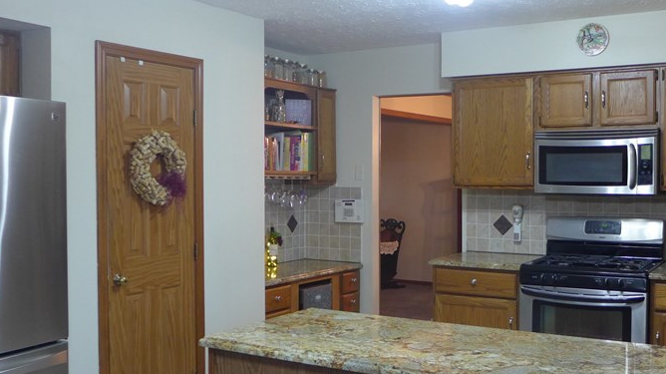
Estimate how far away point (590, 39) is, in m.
4.365
